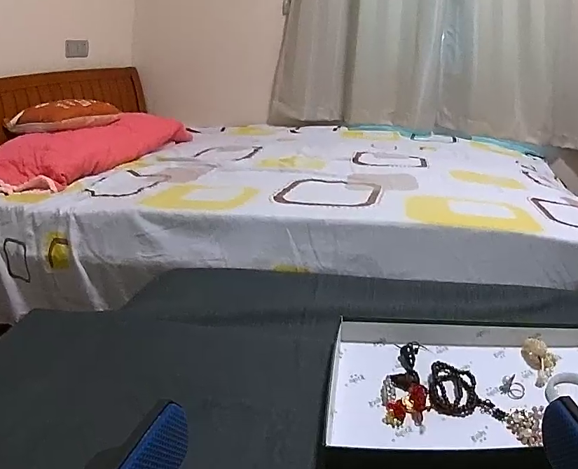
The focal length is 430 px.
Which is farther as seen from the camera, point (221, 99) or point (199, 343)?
point (221, 99)

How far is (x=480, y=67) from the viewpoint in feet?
5.837

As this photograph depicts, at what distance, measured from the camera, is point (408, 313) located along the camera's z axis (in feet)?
1.953

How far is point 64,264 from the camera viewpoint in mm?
896

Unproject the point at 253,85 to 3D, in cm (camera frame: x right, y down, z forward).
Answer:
(-20.7, -78.1, 218.4)

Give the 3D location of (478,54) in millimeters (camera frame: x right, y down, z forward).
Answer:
(841, -867, 1757)

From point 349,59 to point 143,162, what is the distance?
1.111 meters

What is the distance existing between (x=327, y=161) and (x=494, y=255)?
0.737 metres

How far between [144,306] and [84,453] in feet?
1.057

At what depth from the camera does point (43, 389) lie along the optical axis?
0.432m

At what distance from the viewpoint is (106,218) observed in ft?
2.870

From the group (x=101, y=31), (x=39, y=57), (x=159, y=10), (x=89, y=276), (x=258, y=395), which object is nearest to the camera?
(x=258, y=395)

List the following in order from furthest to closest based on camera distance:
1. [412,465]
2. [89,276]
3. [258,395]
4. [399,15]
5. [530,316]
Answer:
[399,15]
[89,276]
[530,316]
[258,395]
[412,465]

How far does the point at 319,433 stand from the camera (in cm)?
37.4

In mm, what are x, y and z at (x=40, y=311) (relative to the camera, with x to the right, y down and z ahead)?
(-406, 108, 608)

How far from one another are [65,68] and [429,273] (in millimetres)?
1933

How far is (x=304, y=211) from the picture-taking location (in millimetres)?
818

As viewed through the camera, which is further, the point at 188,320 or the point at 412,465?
the point at 188,320

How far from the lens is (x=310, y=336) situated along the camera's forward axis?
54.2cm

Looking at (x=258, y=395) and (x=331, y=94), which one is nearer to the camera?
(x=258, y=395)

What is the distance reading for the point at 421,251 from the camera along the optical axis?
71.0cm

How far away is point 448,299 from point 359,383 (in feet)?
0.874

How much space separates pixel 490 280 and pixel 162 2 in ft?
7.541
